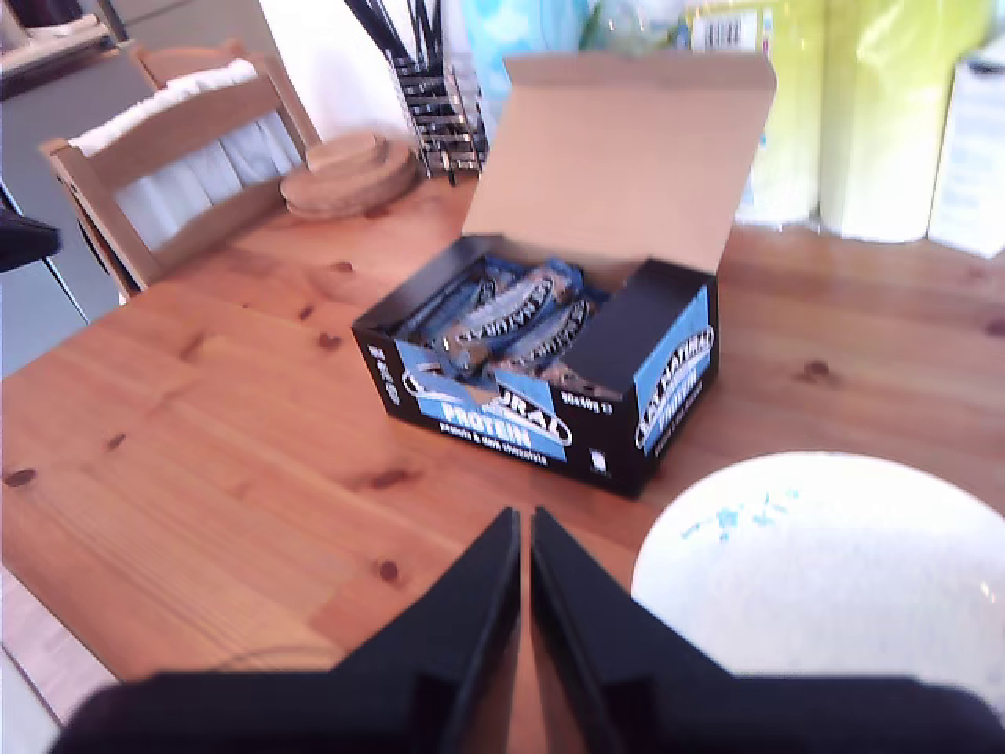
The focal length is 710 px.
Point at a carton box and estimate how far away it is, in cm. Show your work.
Position in the image: (616, 176)
Edge pixels: (500, 452), (631, 58)
Size in pixels = √((631 - 500)² + (452 - 58)²) = 415 px
Physical size ≈ 29.9 cm
Depth = focal length · physical size / size in pixels = 710 · 29.9 / 415 = 51.2 cm
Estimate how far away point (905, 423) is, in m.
0.454
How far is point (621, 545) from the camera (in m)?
0.430
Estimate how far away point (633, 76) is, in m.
0.521
